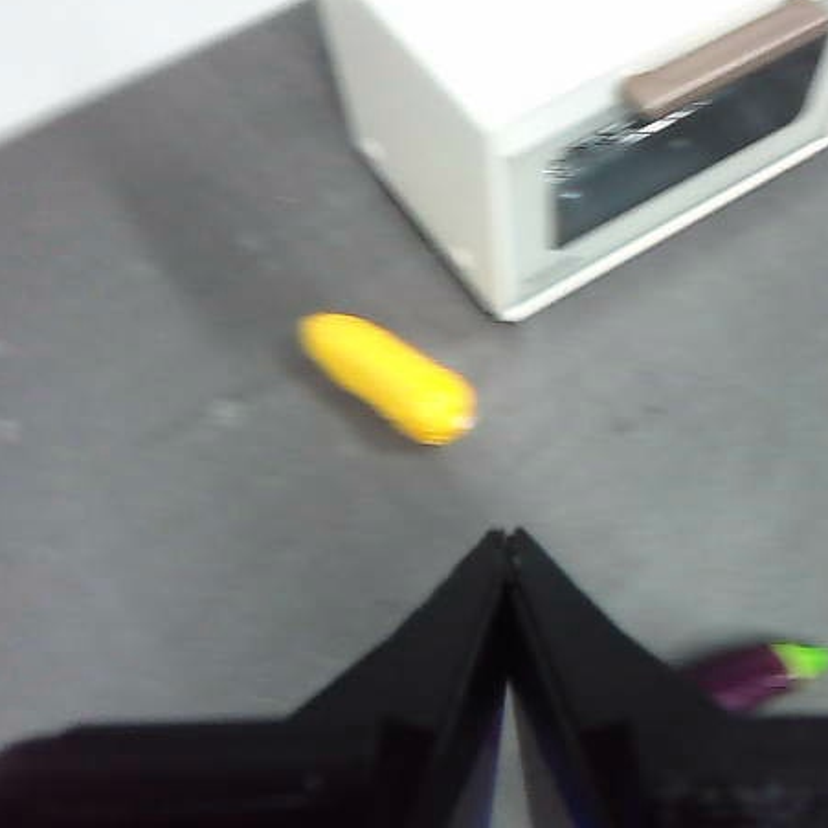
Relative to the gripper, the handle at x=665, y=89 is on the right.
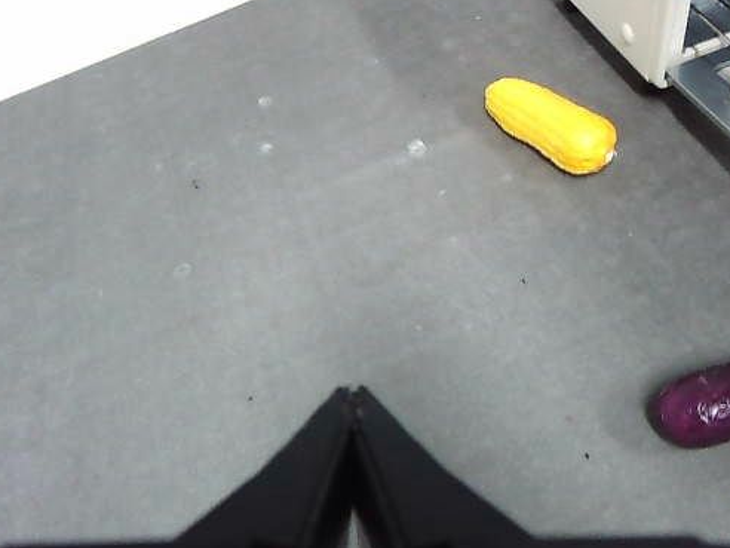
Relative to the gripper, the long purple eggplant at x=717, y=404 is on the right.
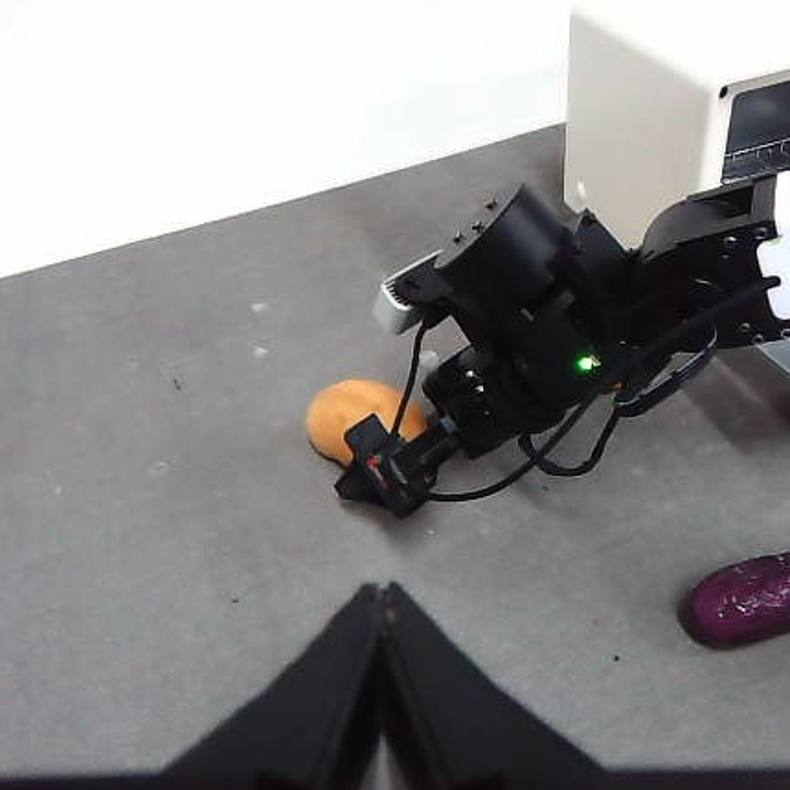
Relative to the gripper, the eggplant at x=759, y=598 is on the right.
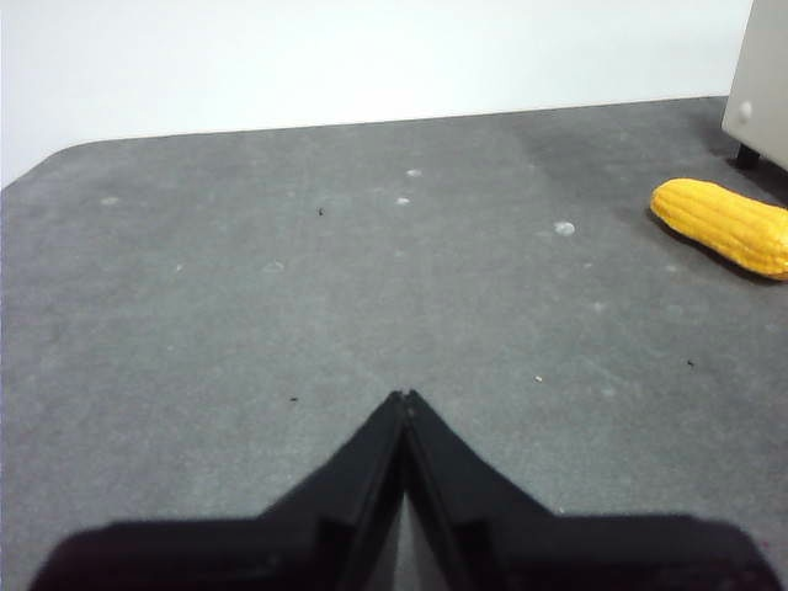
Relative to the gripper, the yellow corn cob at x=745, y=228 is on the right.
